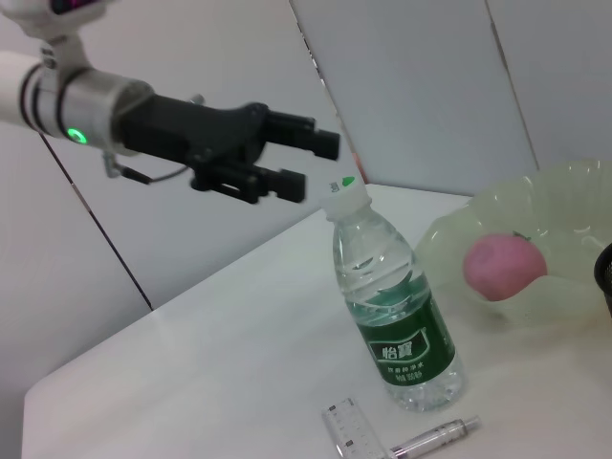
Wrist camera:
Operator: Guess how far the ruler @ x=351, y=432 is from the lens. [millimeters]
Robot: Roughly 431 mm from the viewpoint.
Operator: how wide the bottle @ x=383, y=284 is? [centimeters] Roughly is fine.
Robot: 6 cm, roughly.
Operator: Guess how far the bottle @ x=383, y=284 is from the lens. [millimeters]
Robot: 389 mm.
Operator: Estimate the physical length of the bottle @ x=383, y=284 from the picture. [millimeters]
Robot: I'd say 181 mm.
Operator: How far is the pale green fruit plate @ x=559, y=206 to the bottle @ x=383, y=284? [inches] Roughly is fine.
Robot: I'd say 10 in.
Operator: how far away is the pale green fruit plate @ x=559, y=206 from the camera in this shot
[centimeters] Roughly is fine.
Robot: 56 cm or so.
